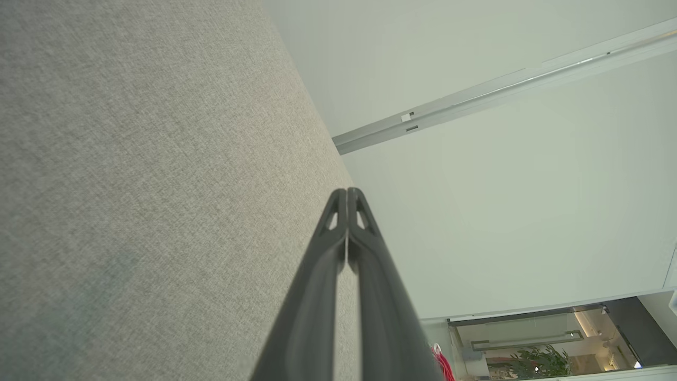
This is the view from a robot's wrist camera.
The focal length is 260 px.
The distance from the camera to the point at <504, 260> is 36.9 inches.
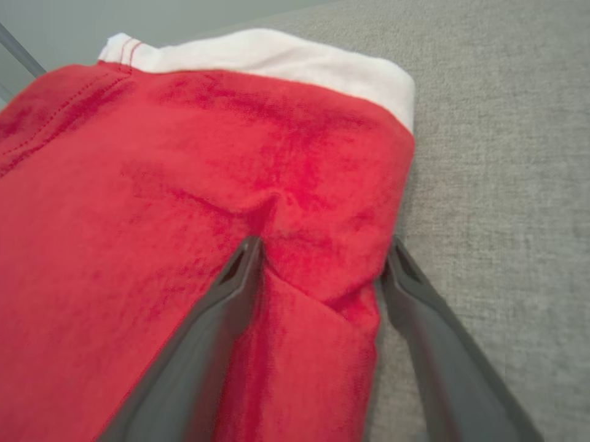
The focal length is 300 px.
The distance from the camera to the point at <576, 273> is 2.9 inches.
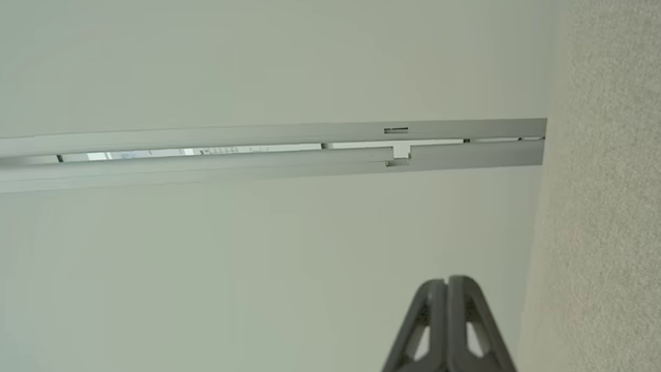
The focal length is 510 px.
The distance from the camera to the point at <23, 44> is 28.6 inches.
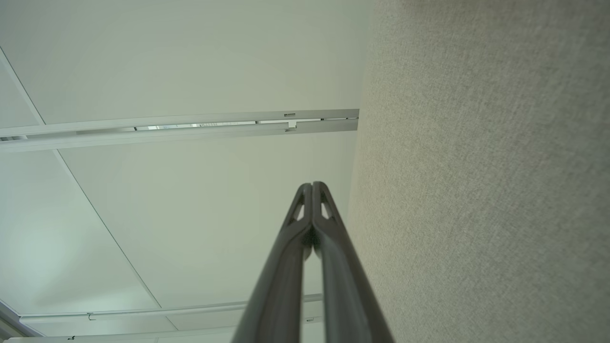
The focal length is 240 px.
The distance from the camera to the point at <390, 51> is 11.1 inches.
